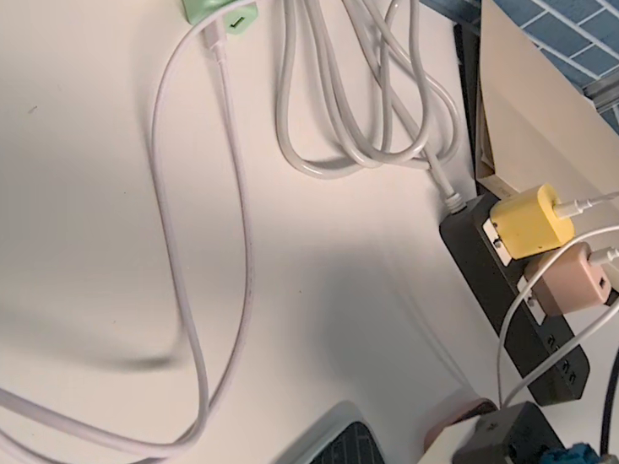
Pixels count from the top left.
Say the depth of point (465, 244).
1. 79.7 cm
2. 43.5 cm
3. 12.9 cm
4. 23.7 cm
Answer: 2
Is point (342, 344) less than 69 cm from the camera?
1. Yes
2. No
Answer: 1
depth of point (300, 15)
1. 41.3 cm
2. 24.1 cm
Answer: 1
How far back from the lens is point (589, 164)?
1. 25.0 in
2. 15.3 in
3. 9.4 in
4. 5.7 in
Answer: 1
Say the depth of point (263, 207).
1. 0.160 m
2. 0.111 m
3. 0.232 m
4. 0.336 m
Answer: 4
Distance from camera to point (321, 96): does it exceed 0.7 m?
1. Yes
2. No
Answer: 2
